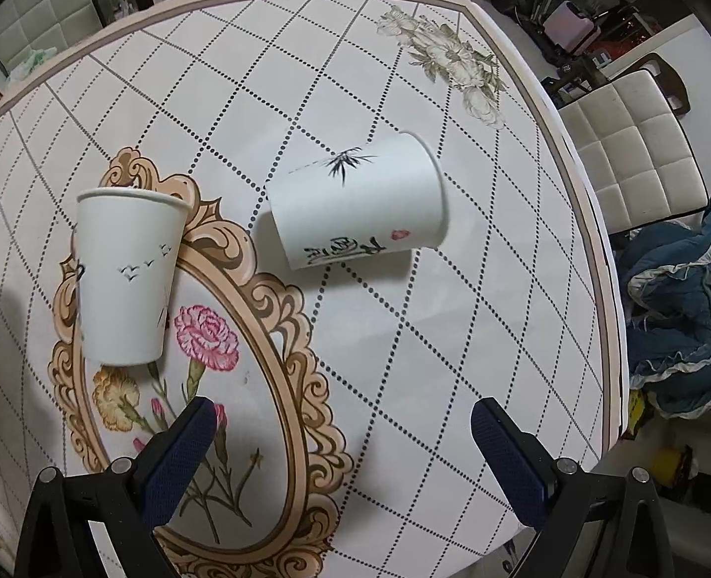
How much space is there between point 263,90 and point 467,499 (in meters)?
0.386

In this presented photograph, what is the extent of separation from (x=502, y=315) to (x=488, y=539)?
0.765 feet

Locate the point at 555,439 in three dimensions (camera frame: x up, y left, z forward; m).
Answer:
(-0.150, -0.210, 0.240)

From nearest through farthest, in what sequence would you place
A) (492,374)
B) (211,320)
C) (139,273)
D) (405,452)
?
(139,273), (211,320), (405,452), (492,374)

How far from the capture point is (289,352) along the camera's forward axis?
7.43 inches

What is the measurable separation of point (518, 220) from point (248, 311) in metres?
0.238

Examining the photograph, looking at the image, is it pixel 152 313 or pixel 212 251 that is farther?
pixel 212 251

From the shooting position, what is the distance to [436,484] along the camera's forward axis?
8.07 inches

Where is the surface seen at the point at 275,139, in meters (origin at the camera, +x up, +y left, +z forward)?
(0.112, 0.057, 0.202)

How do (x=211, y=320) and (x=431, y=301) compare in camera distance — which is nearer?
(x=211, y=320)

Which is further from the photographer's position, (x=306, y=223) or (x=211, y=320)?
(x=211, y=320)

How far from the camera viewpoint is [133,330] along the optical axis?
0.126 meters

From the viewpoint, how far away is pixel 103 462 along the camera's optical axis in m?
0.145

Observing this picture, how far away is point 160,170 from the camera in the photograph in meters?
0.179

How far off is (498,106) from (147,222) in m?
0.335

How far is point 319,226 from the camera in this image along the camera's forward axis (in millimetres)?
149

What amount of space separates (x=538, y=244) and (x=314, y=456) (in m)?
0.264

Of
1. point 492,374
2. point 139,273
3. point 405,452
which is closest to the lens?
point 139,273

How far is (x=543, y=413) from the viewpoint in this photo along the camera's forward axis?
9.35 inches

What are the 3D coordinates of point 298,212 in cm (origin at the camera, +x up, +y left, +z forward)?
(3.8, 2.8, 14.6)

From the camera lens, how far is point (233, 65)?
0.200 m

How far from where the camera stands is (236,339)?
18.2 centimetres

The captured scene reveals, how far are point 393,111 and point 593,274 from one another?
0.275 metres
